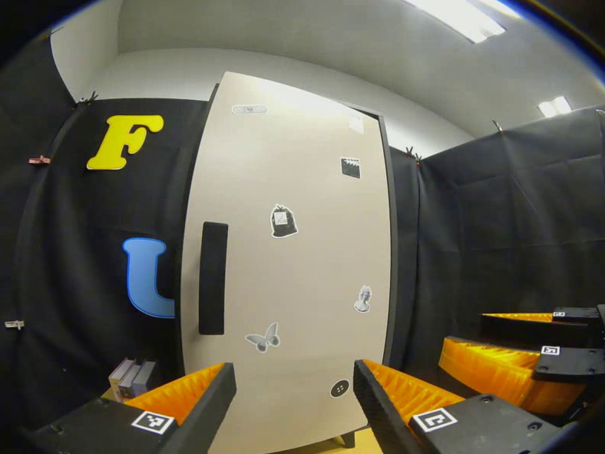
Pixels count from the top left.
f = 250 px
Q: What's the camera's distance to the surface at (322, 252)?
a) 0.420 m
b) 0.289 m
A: a
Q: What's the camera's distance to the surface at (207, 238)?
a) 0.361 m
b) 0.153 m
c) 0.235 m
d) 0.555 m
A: a
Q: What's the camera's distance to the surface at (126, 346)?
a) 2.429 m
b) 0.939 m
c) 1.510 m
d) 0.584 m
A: d
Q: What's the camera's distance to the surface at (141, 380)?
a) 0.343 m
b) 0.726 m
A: a
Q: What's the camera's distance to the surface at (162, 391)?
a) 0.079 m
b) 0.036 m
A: a
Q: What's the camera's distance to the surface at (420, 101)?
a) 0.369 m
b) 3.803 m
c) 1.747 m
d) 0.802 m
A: c
